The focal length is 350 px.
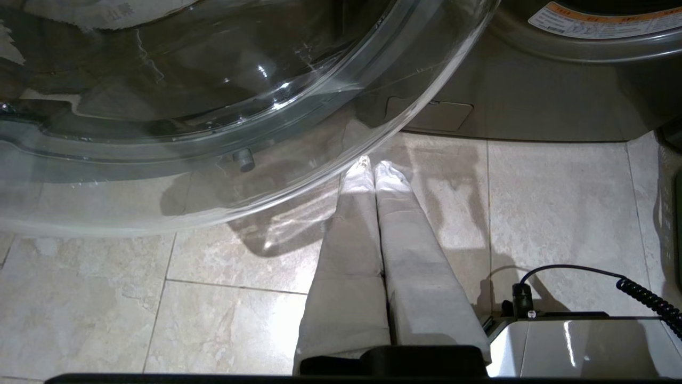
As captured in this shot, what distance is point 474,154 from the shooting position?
815 mm

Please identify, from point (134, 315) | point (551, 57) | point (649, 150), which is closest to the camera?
point (551, 57)

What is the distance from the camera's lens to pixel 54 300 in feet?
2.303

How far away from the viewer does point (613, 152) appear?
818 mm

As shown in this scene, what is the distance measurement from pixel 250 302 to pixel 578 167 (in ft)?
2.642

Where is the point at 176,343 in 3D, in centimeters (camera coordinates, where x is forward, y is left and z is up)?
(68.1, 32.1, -28.8)

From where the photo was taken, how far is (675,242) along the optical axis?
0.752 metres

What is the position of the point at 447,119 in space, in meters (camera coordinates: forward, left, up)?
(0.742, -0.234, 0.168)

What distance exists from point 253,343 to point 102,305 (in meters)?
0.320

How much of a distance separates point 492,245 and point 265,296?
0.495m

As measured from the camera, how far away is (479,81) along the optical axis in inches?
24.22

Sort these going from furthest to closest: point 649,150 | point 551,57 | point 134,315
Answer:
point 649,150 → point 134,315 → point 551,57

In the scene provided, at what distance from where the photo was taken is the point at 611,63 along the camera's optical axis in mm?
547

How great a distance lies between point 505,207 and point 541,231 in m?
0.091

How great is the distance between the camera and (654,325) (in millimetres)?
464

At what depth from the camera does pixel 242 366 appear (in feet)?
2.196

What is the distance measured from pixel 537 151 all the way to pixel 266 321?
0.727 m

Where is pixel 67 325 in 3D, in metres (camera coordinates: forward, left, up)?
(0.688, 0.543, -0.256)

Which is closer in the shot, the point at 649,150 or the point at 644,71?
the point at 644,71

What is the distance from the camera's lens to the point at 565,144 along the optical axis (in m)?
0.823

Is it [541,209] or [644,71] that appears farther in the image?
[541,209]

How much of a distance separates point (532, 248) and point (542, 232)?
46mm
